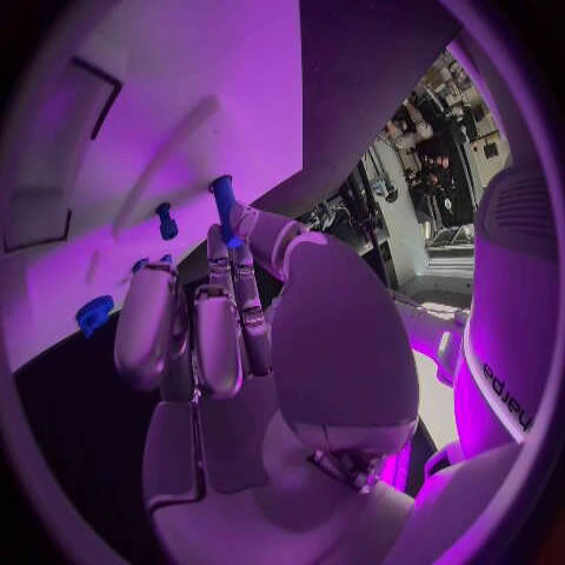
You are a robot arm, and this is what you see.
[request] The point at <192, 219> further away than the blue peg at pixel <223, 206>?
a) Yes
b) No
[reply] a
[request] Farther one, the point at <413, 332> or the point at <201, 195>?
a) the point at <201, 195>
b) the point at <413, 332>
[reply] b
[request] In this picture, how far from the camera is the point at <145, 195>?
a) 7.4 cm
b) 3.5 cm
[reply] a
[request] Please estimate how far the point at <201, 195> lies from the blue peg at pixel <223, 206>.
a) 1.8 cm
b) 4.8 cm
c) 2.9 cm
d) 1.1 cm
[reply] c
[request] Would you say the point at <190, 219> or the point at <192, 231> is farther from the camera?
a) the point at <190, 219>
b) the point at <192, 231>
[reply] b
